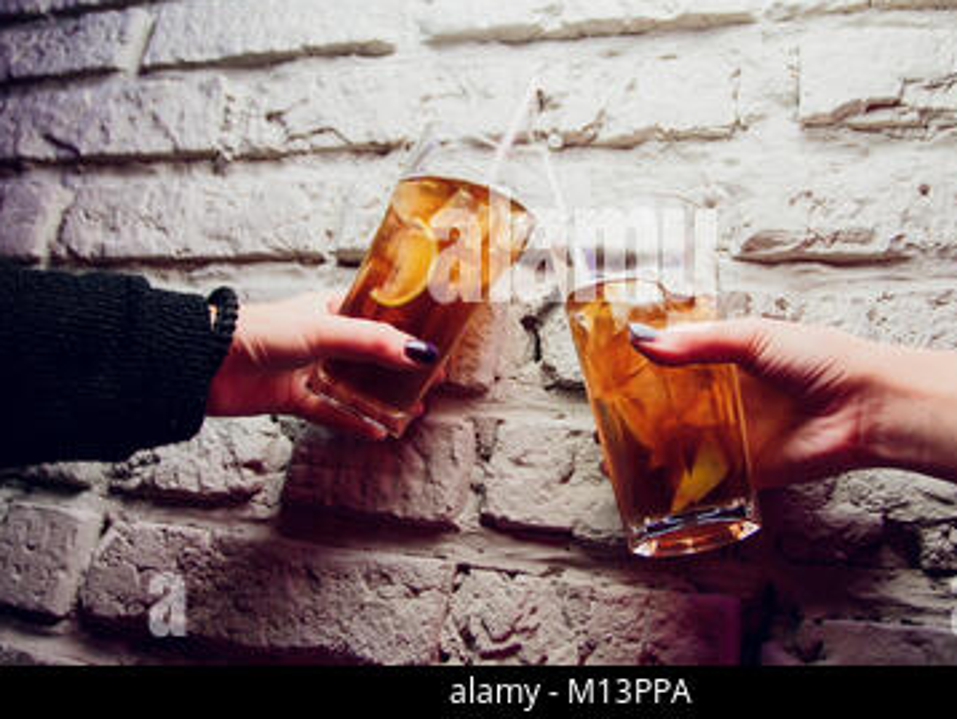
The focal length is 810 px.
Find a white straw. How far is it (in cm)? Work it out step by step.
Position in the image: (514, 129)
Edges: (490, 183), (535, 78)
Size in pixels = √((535 - 490)² + (183 - 78)²) = 114 px
Real size ≈ 5.1 cm
Depth = focal length × real size / size in pixels = 810 × 5.1 / 114 = 36.2 cm
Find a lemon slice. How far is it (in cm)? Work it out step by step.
Position in the image: (407, 265)
Edges: (388, 306), (426, 225)
Size in pixels = √((426 - 388)² + (306 - 225)²) = 89 px
Real size ≈ 3.9 cm
Depth = focal length × real size / size in pixels = 810 × 3.9 / 89 = 35.5 cm
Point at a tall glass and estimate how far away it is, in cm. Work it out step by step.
Position in the image: (661, 402)
Edges: (629, 212), (693, 551)
Size in pixels = √((693 - 629)² + (551 - 212)²) = 345 px
Real size ≈ 13.7 cm
Depth = focal length × real size / size in pixels = 810 × 13.7 / 345 = 32.2 cm
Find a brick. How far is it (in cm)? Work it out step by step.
Position in the image: (482, 105)
Edges: (236, 121), (733, 89)
Size in pixels = √((733 - 236)² + (121 - 89)²) = 498 px
Real size ≈ 28.0 cm
Depth = focal length × real size / size in pixels = 810 × 28.0 / 498 = 45.5 cm
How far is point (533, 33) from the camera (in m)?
0.459
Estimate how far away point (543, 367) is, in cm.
40.4
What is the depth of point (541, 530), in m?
0.374
